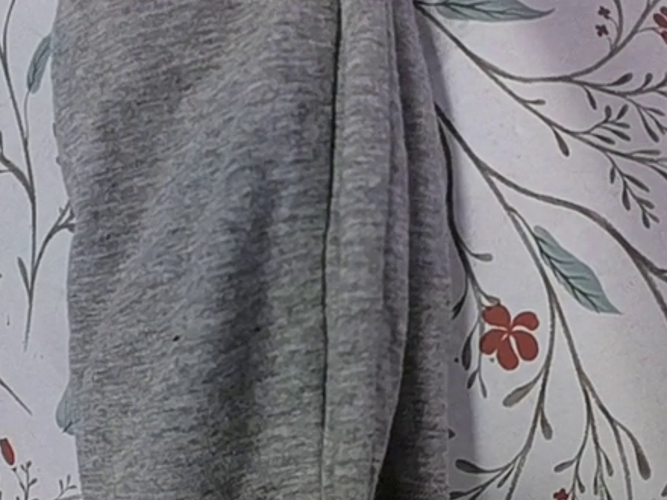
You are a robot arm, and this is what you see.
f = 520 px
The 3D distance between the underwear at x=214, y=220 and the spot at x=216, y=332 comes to 0.022 m.
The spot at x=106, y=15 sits 0.114 m from the camera.
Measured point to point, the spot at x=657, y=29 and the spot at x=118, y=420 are 0.171 m apart.
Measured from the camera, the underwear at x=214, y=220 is 0.102 m away.
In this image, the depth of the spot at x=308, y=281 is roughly 0.103 m.
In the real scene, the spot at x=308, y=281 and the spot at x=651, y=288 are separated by 0.083 m, point to point.
